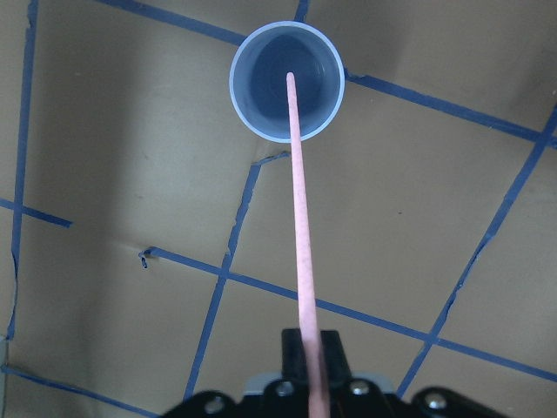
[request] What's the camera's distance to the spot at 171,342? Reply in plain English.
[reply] Approximately 49.4 cm.
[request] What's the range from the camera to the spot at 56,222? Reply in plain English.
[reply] Looks like 44.9 cm.
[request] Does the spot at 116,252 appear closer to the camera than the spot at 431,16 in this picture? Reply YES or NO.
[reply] NO
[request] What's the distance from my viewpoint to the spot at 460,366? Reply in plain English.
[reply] I'd say 46.6 cm.
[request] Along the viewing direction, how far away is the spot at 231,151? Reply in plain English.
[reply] Approximately 40.2 cm.
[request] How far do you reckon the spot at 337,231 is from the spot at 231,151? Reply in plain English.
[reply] Roughly 13.7 cm.
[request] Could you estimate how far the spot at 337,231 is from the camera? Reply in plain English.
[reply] The spot at 337,231 sits about 42.1 cm away.
